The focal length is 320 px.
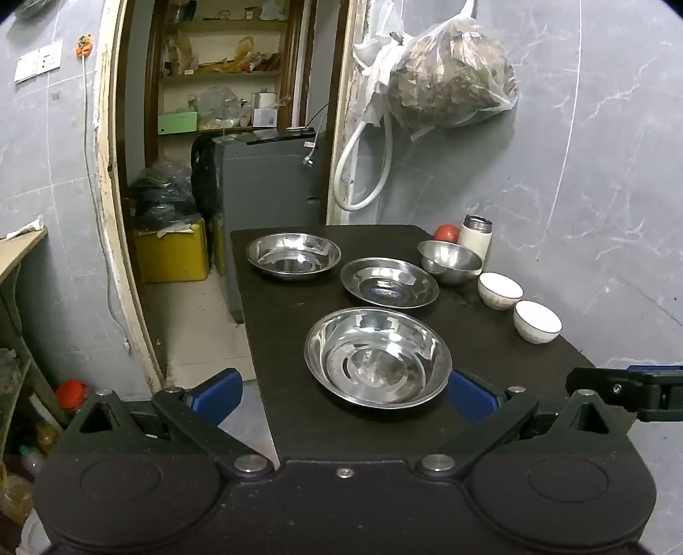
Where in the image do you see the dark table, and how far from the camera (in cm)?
[278,325], 41.2 cm

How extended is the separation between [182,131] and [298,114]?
0.759 m

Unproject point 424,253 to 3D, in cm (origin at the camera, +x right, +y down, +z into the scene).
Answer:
(14.5, -7.2, 57.5)

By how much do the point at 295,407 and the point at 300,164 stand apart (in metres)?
1.122

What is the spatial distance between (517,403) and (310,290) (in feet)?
1.417

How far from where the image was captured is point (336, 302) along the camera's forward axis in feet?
1.549

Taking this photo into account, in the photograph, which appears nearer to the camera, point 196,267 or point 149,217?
point 149,217

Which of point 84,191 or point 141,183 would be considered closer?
point 84,191

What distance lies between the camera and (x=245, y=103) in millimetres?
1765

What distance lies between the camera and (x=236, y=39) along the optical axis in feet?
4.951

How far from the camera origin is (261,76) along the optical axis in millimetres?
1692

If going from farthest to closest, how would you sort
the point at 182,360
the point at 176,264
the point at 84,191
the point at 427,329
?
the point at 176,264 > the point at 182,360 > the point at 84,191 > the point at 427,329

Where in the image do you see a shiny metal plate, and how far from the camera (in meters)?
(378, 357), 0.369 meters

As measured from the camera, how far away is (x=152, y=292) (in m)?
1.663

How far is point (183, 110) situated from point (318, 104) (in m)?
0.915

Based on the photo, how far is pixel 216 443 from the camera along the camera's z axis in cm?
6.2

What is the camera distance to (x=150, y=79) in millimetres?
1345

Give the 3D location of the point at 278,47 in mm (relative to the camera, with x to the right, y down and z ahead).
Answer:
(-453, -1667, 1650)

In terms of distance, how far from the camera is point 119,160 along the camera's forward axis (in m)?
0.709
